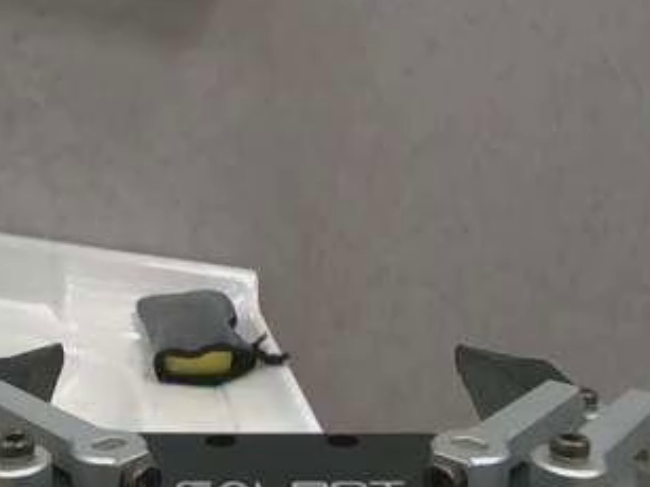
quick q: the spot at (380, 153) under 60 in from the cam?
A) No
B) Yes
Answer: B
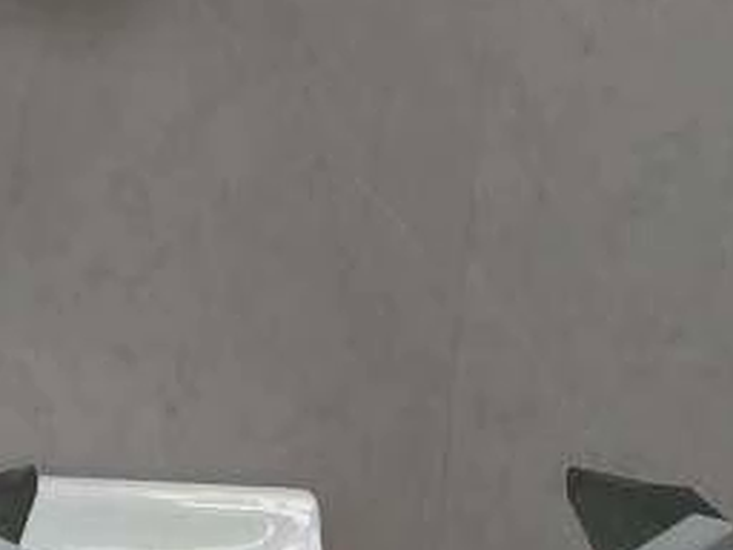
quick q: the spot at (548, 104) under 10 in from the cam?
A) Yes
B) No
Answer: B
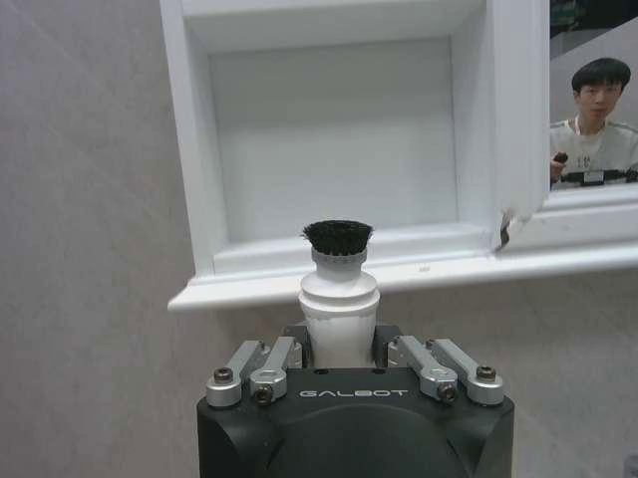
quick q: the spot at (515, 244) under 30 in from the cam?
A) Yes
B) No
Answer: A
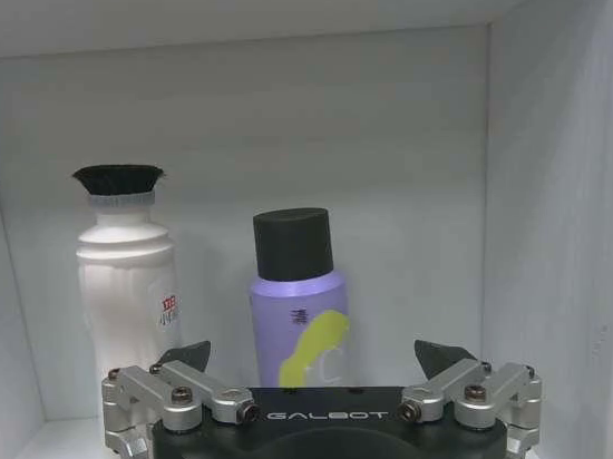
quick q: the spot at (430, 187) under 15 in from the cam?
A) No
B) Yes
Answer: B
